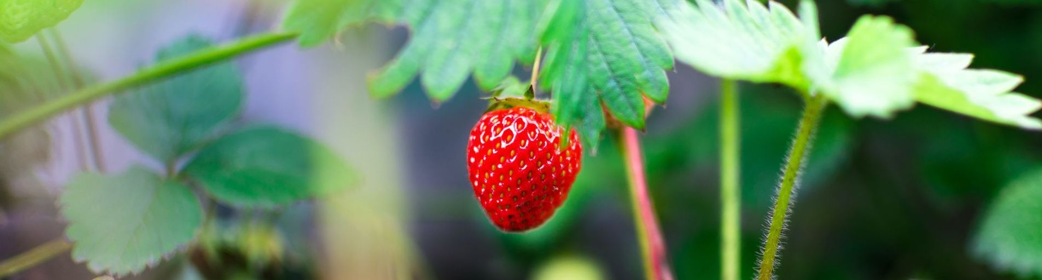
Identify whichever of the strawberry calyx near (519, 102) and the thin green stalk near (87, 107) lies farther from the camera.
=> Given the strawberry calyx near (519, 102) and the thin green stalk near (87, 107), the farther one from the lens is the thin green stalk.
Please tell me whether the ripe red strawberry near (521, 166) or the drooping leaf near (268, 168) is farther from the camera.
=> Given the ripe red strawberry near (521, 166) and the drooping leaf near (268, 168), the farther one from the lens is the drooping leaf.
